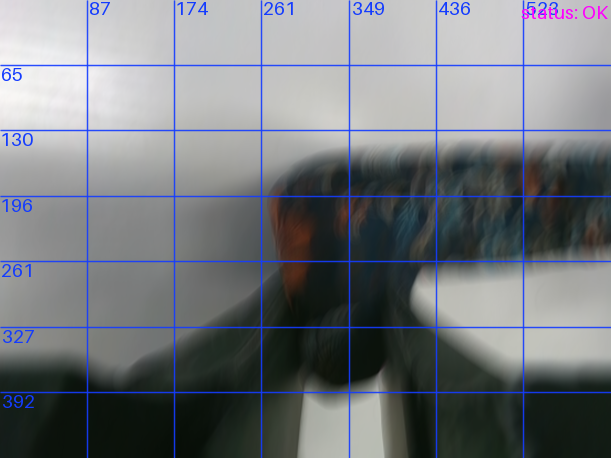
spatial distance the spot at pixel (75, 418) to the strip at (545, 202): 26 cm.
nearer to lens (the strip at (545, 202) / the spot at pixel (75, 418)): The spot at pixel (75, 418).
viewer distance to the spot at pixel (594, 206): 28 cm.
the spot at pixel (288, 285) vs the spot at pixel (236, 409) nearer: The spot at pixel (236, 409).
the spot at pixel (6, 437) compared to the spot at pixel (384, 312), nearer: The spot at pixel (6, 437).
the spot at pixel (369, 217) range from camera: 11 cm.
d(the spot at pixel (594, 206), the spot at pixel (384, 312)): 23 cm.
